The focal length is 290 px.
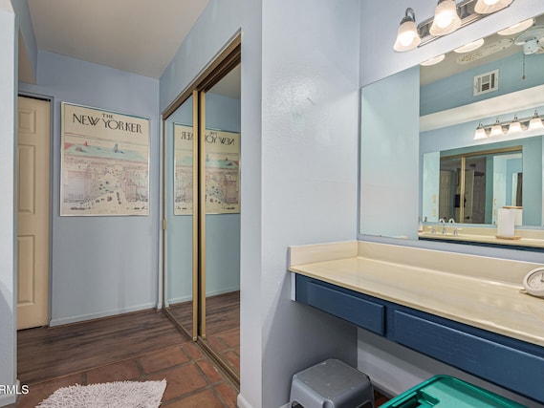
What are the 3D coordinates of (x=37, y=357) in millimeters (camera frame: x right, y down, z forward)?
(-1850, 1215, 2232)

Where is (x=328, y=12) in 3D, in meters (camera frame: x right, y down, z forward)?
(0.35, -1.18, 1.78)

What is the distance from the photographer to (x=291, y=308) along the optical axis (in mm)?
1637

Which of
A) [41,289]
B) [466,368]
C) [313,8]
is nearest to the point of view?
[466,368]

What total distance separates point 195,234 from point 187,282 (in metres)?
0.64

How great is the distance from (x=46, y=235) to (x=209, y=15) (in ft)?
8.29

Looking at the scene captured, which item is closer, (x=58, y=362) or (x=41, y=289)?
(x=58, y=362)

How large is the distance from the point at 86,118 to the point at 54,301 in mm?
1858

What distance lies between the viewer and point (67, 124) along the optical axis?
2813 mm

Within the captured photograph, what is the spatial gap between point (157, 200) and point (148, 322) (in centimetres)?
133

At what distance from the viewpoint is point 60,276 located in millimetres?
2802

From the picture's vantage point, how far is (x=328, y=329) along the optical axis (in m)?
1.77

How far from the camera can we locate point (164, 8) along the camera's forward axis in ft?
7.14

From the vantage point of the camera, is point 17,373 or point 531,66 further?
point 17,373

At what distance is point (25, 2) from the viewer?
6.73 feet

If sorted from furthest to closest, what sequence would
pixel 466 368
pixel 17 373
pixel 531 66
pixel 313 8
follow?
pixel 17 373 > pixel 313 8 > pixel 531 66 > pixel 466 368

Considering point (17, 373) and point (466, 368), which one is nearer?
point (466, 368)

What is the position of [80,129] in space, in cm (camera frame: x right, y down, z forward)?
(-194, -76, 288)

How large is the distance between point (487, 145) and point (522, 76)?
0.32 metres

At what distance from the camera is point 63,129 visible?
2795 mm

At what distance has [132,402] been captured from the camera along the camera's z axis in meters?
1.73

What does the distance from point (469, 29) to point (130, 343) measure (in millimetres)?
3216

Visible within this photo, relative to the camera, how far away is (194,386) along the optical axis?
1.90 metres
